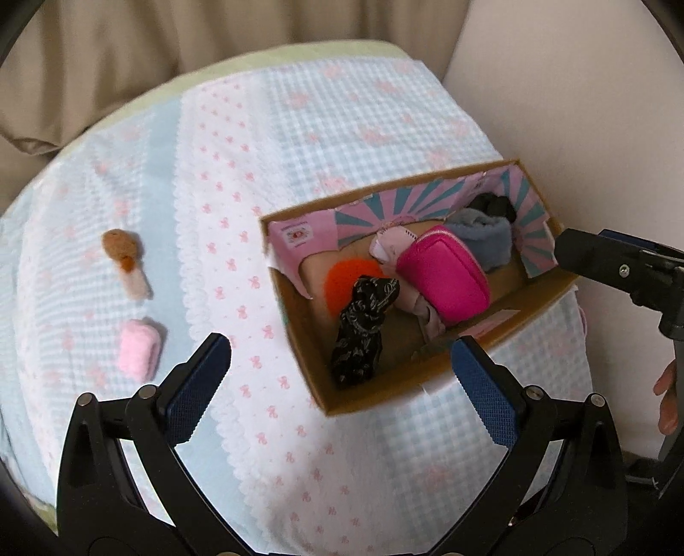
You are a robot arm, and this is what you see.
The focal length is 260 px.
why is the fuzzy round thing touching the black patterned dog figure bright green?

it's not green, it's bright orange.

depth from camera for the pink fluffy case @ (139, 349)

Approx. 244 mm

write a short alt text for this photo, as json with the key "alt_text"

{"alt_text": "a gripper above a pastel patchwork-style bedspread, with an open box of soft items and two small fuzzy things lying outside it"}

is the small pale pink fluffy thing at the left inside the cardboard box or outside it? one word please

outside

